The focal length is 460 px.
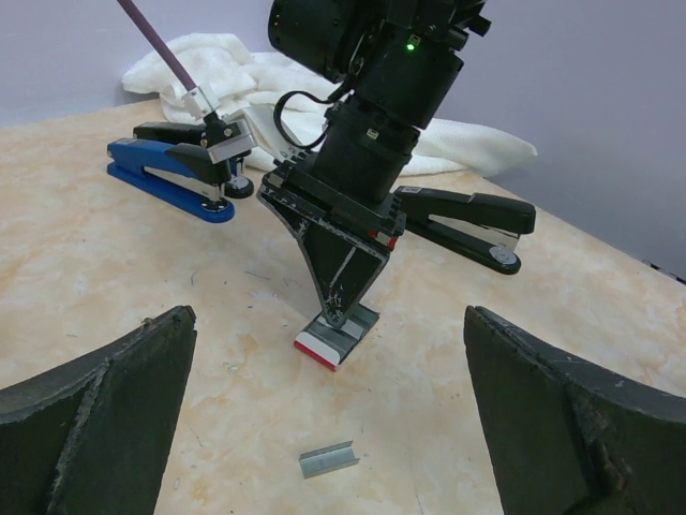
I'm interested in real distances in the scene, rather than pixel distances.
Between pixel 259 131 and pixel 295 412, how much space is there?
0.655 feet

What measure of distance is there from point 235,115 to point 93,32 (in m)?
0.402

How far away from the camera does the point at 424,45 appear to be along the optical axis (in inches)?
10.28

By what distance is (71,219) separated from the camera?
1.388 feet

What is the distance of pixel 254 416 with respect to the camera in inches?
12.15

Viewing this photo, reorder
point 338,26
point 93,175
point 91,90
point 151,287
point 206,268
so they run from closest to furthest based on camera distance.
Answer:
point 338,26, point 151,287, point 206,268, point 93,175, point 91,90

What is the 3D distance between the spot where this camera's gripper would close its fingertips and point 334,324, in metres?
0.216

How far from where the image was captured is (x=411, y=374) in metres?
0.360

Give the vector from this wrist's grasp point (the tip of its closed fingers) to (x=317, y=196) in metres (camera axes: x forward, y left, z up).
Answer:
(0.154, 0.012, 0.059)

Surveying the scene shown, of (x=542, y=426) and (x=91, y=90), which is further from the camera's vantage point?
(x=91, y=90)

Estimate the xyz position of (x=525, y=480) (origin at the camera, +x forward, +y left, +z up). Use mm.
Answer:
(105, -41, -50)

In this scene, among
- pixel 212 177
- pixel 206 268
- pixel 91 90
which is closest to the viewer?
pixel 206 268

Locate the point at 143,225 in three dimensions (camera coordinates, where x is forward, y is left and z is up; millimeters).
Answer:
(434, 191, 30)

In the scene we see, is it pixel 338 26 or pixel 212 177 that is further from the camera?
pixel 212 177

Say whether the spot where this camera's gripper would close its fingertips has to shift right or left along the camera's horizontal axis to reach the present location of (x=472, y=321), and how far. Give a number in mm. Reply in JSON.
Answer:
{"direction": "right", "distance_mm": 44}

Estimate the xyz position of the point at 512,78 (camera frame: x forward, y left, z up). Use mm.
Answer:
(643, -234, 246)

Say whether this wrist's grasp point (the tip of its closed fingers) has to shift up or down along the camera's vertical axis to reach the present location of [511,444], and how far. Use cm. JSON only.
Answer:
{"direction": "down", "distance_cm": 2.5}

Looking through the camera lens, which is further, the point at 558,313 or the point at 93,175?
the point at 93,175

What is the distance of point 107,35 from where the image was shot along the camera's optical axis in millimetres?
591

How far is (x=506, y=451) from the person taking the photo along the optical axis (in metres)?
0.115

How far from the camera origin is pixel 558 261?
0.519 m

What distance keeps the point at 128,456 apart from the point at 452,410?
285 mm

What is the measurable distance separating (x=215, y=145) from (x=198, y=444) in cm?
20.1

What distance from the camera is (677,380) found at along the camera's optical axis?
0.411 metres

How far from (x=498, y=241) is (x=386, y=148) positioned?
9.45 inches

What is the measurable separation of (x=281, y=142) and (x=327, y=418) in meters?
0.201

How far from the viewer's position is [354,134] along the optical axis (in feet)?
0.950
